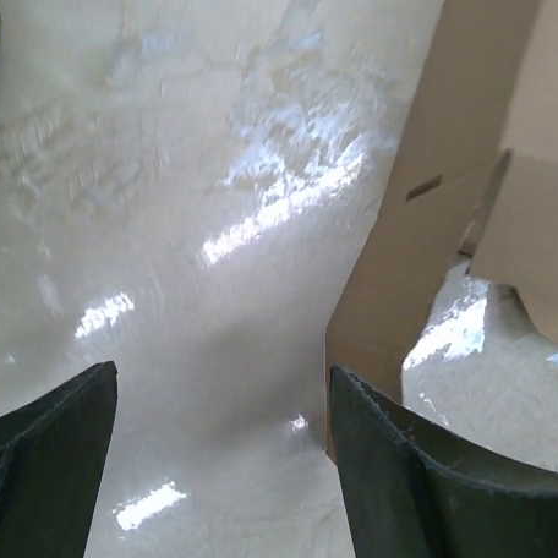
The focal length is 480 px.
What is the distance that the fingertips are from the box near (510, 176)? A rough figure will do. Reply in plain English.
The distance separating the box near (510, 176) from the fingertips is 102 mm.
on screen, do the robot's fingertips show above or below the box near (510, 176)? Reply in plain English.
The robot's fingertips appear below the box near (510, 176) in the photo.
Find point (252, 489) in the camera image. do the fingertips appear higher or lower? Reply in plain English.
The fingertips are higher in the camera image.
